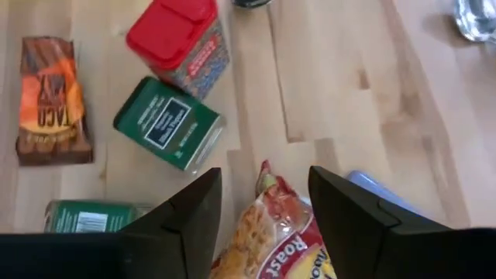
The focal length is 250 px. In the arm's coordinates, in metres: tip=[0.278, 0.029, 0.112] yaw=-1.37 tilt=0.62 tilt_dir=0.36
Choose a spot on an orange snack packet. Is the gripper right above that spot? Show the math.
Orange snack packet: at (266, 232)
Where the gripper would land: (273, 190)
Offset right in the image ≈ -0.006 m
Offset up in the image ≈ -0.029 m
Image right, in the arm's axes = (cos(yaw), sin(yaw)) = (cos(-1.37), sin(-1.37)) = (0.199, -0.980)
Image up, in the arm's axes = (-sin(yaw), cos(yaw)) = (0.980, 0.199)
Move = offset right × image right + offset up × image up = -0.006 × (0.199, -0.980) + (-0.029) × (0.980, 0.199) = (-0.030, 0.000) m
Target = tip + move = (0.278, 0.029) + (-0.030, 0.000) = (0.248, 0.029) m
Length of the move = √((-0.030)² + 0.000²) = 0.030 m
Lined up (within 0.02 m)? 0.030 ≥ 0.02, so no
